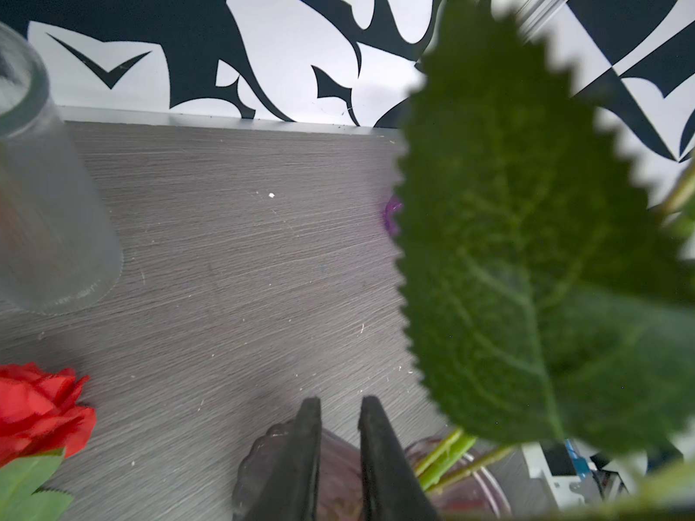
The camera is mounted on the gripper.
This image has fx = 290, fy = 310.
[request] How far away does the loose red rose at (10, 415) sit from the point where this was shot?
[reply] around 17.5 centimetres
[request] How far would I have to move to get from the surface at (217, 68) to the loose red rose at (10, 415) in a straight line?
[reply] around 37.7 centimetres
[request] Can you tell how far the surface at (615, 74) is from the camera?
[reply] around 44.8 centimetres
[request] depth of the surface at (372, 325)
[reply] around 40.9 centimetres
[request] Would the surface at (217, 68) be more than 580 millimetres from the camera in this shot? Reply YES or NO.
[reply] NO
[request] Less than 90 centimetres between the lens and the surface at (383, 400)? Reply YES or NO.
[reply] YES
